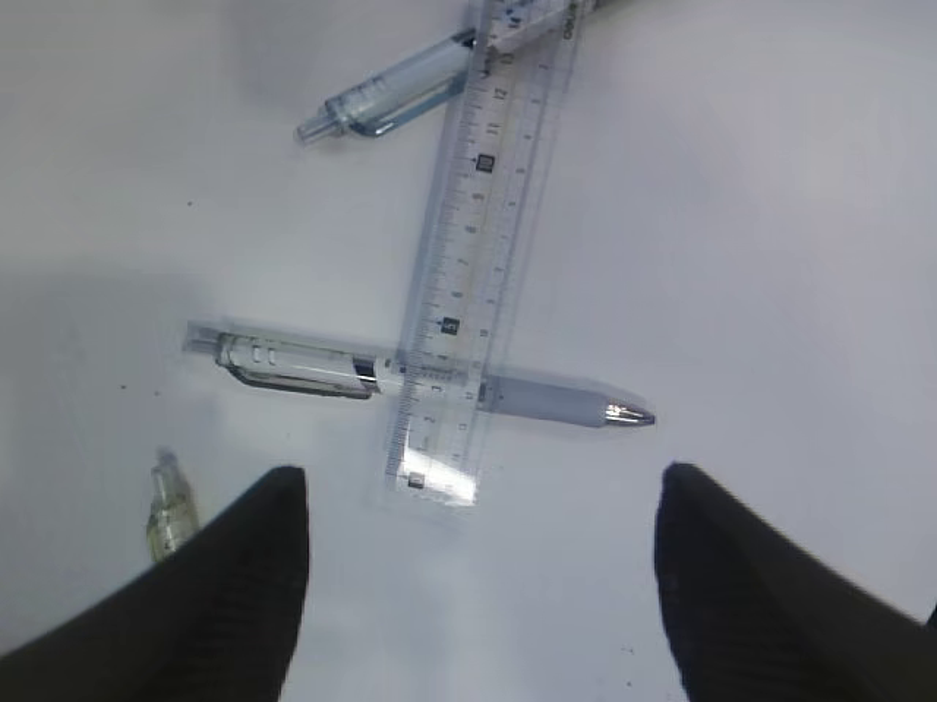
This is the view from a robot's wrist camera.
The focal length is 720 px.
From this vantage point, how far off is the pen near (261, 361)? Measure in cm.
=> The pen near (261, 361) sits 22.3 cm from the camera.
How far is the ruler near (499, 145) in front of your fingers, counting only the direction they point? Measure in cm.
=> The approach-axis offset between the TCP and the ruler is 11.7 cm.
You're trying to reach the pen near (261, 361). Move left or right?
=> In the photo, the pen near (261, 361) is found to the left of the gripper.
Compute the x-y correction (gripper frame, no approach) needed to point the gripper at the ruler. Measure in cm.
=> In its own frame, the gripper should go toward the ruler by 0.6 cm to the right and 4.7 cm up.
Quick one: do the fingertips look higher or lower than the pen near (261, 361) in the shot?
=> The fingertips are lower in the shot.
